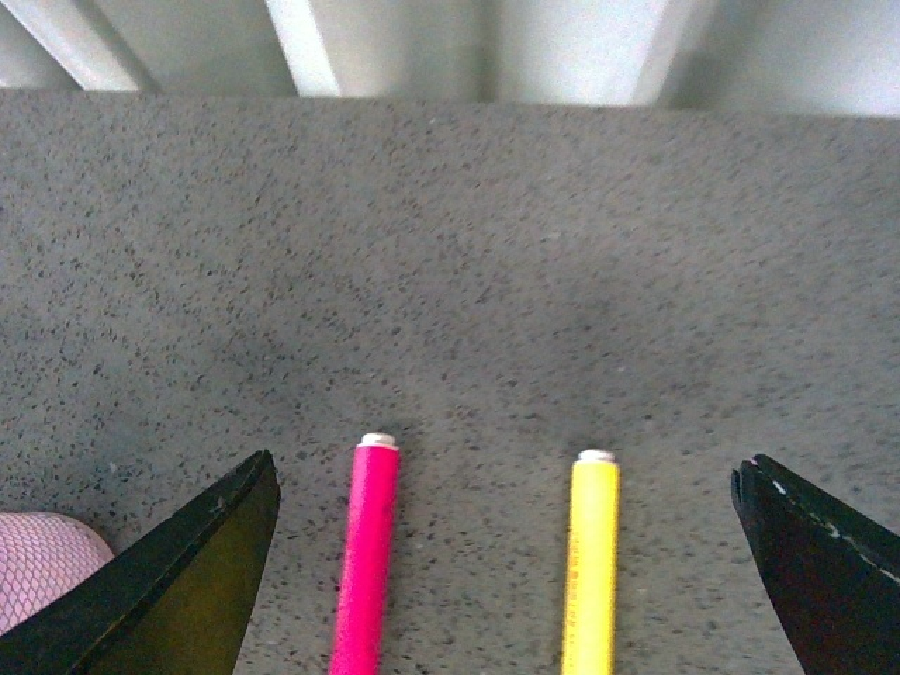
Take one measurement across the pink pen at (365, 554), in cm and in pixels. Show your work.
Actual size ≈ 1.5 cm
Opposite edges: (344, 552), (388, 557)
Size in pixels = √((388 - 344)² + (557 - 552)²) = 44 px
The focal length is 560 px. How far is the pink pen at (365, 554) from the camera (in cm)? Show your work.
Depth = focal length · actual size / size in pixels = 560 · 1.5 / 44 = 19.1 cm
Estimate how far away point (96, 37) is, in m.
0.267
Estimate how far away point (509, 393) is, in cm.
22.2
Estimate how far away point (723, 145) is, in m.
0.260
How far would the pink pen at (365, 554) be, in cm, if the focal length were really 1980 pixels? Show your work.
Depth = focal length · actual size / size in pixels = 1980 · 1.5 / 44 = 67.5 cm
